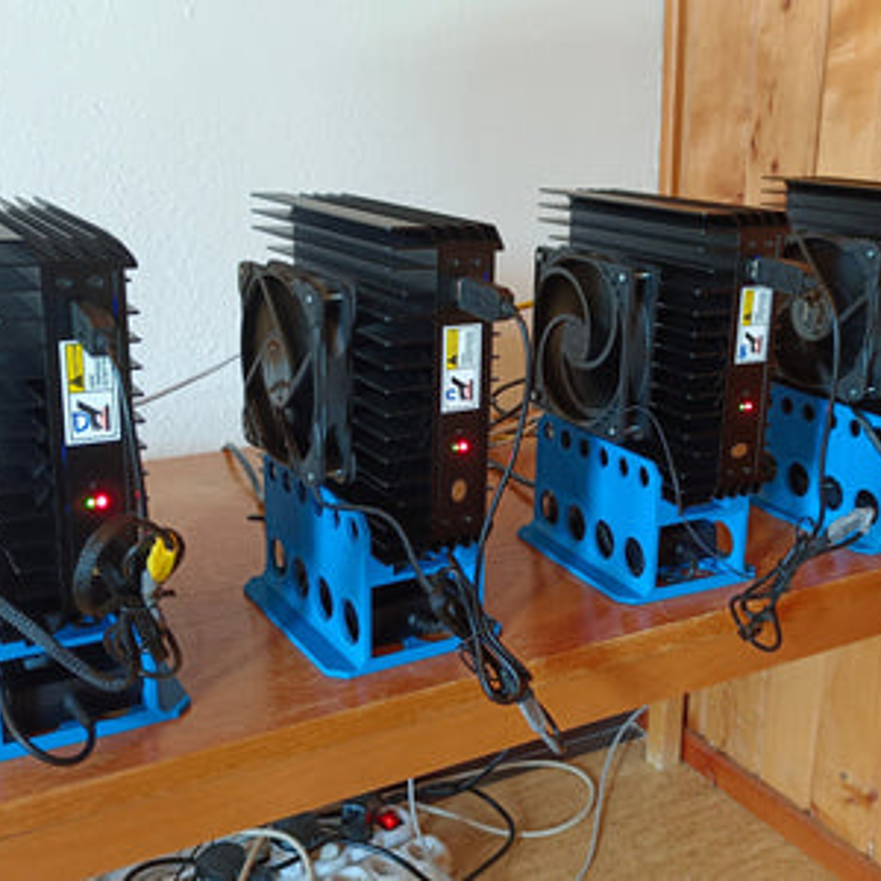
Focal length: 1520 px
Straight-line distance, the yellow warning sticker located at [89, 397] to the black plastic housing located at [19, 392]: 0.030 metres.
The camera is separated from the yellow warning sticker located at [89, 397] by 0.671 metres.
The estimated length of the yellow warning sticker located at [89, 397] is 0.045 metres.
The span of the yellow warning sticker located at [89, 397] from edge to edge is 0.026 metres.
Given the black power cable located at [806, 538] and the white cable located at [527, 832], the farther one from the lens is the white cable.
